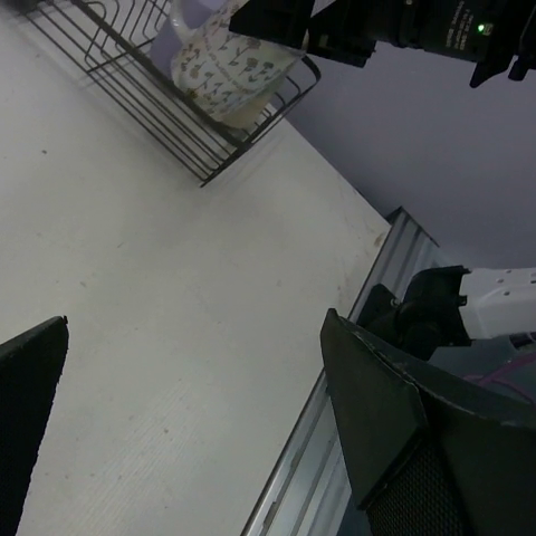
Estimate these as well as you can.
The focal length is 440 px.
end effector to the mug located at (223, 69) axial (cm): 36.3
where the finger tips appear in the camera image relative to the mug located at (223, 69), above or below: below
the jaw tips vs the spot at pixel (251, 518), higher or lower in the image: higher
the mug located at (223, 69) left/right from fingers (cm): right 1.8
